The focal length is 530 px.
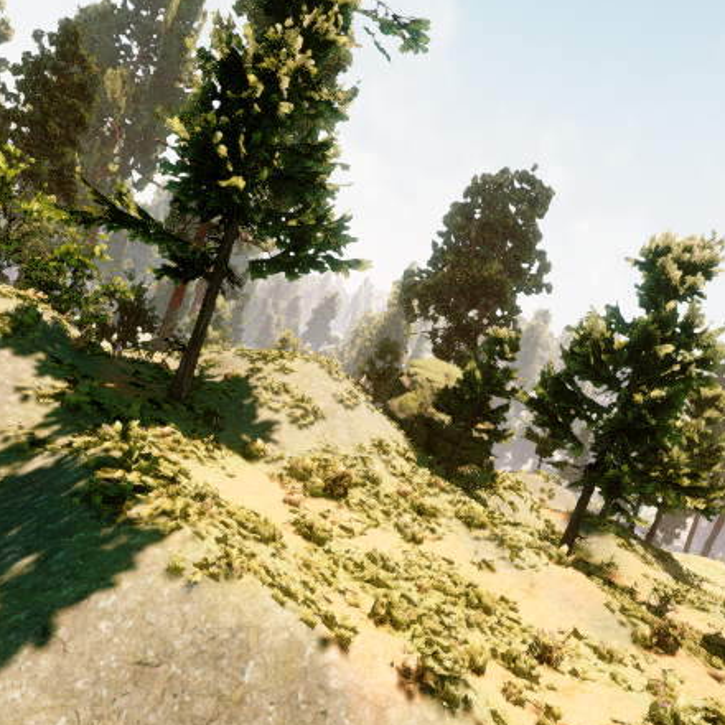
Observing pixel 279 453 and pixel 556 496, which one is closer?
pixel 279 453

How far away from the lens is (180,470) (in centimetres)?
1082

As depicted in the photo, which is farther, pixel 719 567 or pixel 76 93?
pixel 76 93

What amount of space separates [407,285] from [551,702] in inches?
1383

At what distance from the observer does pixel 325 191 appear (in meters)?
14.8

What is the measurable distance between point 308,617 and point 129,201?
1017 cm

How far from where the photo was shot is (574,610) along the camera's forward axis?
11117 millimetres

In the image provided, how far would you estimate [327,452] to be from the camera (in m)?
14.7

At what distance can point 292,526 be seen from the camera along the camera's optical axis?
36.2ft

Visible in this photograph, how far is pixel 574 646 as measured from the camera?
9.98m

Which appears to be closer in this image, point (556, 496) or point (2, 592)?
point (2, 592)

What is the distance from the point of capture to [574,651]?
964 centimetres

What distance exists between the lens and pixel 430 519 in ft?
45.5

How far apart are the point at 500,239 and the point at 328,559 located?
3429 centimetres

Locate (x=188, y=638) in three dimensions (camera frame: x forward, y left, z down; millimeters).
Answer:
(6398, 2111, 3390)

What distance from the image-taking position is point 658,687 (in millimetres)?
8876

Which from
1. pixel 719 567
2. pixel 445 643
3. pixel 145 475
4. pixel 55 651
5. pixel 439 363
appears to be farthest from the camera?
pixel 719 567

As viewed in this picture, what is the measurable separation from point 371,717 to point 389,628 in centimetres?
225

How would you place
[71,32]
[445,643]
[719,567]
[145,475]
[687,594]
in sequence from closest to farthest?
[445,643], [145,475], [687,594], [719,567], [71,32]

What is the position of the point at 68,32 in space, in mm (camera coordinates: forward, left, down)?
(38069, 19713, -22165)

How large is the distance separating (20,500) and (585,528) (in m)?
18.6

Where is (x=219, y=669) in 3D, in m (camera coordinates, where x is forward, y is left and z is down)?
(6.21, 1.69, 3.69)

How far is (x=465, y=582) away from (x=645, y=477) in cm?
851
